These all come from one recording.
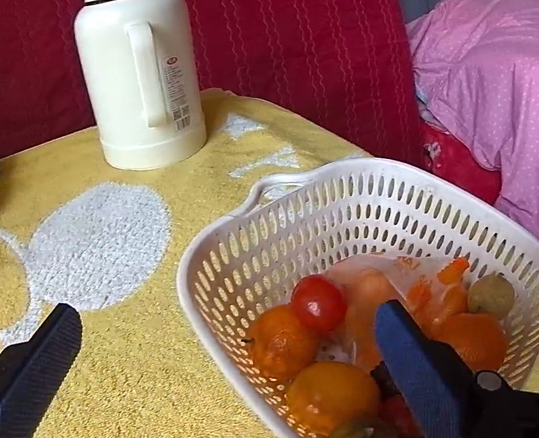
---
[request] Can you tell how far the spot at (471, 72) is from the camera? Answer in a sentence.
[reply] It's 96.7 centimeters away.
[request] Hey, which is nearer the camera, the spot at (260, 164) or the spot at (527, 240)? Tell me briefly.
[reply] The spot at (527, 240), I think.
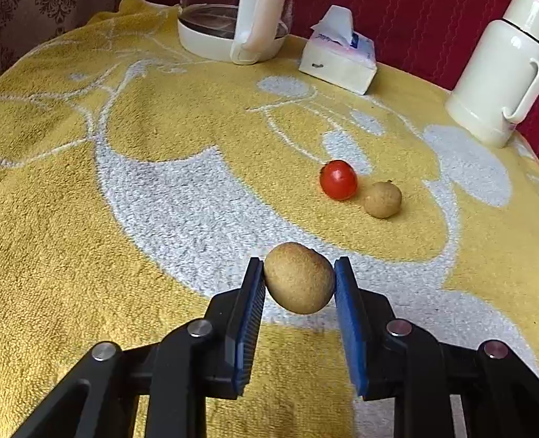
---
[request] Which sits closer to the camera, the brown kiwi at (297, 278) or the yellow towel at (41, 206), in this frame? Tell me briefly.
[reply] The brown kiwi.
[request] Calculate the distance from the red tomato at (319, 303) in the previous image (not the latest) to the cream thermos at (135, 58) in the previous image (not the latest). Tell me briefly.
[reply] 24.8 centimeters or so.
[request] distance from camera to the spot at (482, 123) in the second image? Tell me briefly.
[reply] Depth: 38.8 centimeters.
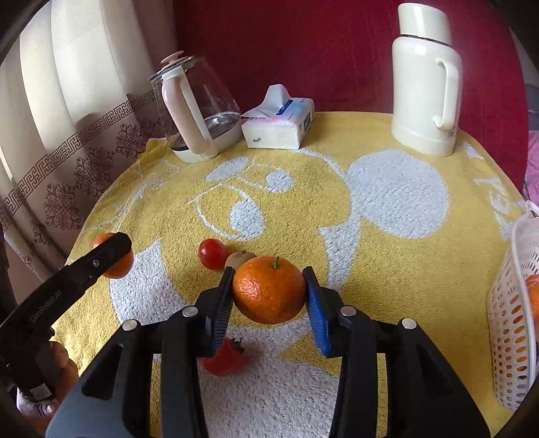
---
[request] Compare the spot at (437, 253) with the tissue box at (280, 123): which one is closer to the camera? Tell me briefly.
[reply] Going with the spot at (437, 253).
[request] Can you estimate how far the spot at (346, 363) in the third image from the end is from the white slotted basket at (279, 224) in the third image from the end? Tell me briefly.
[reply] Around 8.7 centimeters, point to point.
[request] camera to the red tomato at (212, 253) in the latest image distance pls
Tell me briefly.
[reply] 17.6 centimeters.
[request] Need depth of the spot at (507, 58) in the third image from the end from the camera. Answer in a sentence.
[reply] I'd estimate 83.2 centimeters.
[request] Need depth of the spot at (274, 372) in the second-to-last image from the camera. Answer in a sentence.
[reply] The spot at (274, 372) in the second-to-last image sits about 13.8 centimeters away.
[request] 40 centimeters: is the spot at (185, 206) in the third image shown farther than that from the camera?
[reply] Nope
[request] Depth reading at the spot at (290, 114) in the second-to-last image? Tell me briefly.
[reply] 28.5 centimeters or so.
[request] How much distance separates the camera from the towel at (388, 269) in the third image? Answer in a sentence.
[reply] The towel at (388, 269) in the third image sits about 14.6 centimeters away.
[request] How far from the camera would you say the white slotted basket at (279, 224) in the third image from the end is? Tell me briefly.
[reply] Approximately 21.0 centimeters.
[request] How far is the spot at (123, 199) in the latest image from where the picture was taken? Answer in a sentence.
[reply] It's about 32.9 centimeters away.
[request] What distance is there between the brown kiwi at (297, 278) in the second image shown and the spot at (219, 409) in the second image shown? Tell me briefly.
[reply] Somewhere around 7.1 centimeters.
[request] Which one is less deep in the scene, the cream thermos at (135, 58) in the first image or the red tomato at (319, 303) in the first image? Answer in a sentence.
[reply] The red tomato is nearer.
